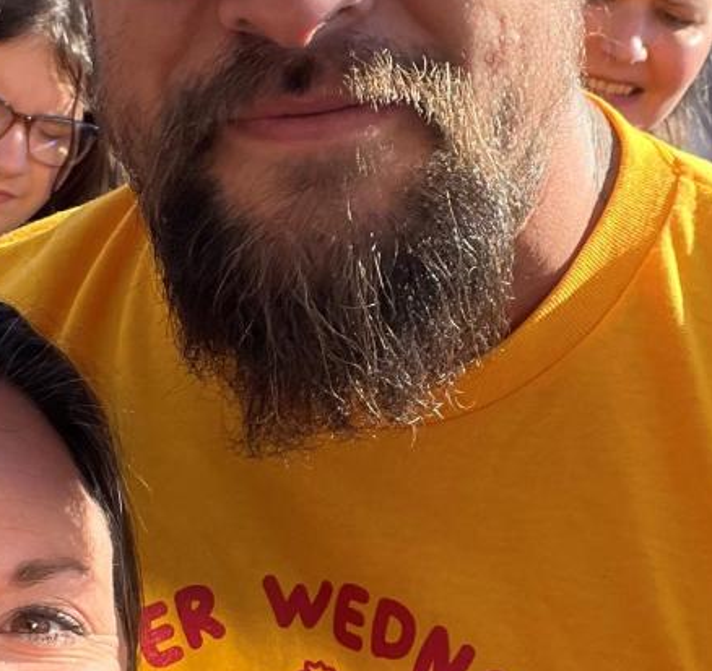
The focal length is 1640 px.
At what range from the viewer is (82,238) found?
5.72ft

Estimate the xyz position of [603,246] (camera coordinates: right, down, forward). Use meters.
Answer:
(0.21, -0.08, 1.45)

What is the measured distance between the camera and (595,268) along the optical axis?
1.44 meters

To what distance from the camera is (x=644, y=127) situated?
339 cm

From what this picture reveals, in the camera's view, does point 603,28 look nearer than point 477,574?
No

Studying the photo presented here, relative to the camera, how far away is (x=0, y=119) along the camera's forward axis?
9.36 ft

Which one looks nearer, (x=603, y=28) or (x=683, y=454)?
(x=683, y=454)

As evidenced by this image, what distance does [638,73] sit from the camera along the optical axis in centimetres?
337

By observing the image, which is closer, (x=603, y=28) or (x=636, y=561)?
(x=636, y=561)

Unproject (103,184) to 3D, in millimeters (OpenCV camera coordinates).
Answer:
(-467, -280, 3005)

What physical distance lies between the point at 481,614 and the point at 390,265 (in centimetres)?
30

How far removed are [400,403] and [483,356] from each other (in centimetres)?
9

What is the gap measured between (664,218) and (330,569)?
0.43 meters

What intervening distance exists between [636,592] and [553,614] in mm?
70

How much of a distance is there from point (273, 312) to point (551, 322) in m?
0.24

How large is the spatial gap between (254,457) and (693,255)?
43 centimetres

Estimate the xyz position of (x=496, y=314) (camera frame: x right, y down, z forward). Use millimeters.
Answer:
(119, -18, 1410)

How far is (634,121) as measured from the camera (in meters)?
3.35

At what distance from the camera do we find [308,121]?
1.36 m

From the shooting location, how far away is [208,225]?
1404 millimetres

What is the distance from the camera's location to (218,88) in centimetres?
138
